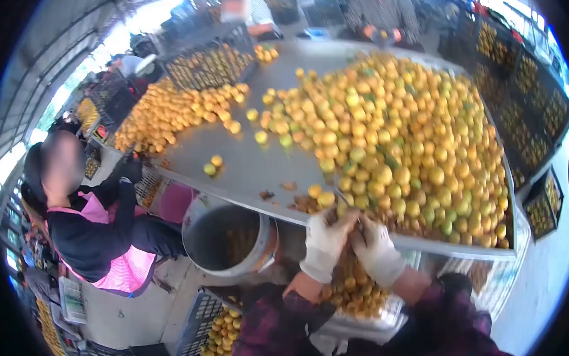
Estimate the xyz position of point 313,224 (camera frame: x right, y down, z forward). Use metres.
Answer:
(0.047, 0.075, 0.309)

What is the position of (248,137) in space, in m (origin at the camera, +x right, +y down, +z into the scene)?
(-0.143, -0.162, 0.759)

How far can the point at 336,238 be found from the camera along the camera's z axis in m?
0.271

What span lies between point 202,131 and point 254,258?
620 mm

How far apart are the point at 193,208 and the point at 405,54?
1.320 m

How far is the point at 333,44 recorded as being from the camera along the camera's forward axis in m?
1.006

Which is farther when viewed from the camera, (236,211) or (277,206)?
(236,211)

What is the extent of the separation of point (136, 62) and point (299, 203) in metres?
3.327

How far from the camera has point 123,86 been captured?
1745mm

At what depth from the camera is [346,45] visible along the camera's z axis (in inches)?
37.11

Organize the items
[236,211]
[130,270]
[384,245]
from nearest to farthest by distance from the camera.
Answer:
[384,245]
[130,270]
[236,211]

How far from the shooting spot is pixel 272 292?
311 mm

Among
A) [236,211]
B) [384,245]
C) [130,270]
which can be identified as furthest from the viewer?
[236,211]

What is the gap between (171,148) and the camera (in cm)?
82.1

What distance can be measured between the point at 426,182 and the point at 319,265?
0.402m

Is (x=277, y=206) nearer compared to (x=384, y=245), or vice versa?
(x=384, y=245)

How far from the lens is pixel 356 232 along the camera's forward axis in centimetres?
30.4

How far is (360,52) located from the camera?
86.2 centimetres

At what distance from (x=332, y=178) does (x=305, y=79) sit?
512mm

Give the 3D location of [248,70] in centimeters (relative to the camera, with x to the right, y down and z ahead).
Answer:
(-21.1, -61.9, 99.1)

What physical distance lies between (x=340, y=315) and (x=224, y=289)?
16.95 inches

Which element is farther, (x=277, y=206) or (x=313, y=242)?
(x=277, y=206)

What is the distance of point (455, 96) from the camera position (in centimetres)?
44.8
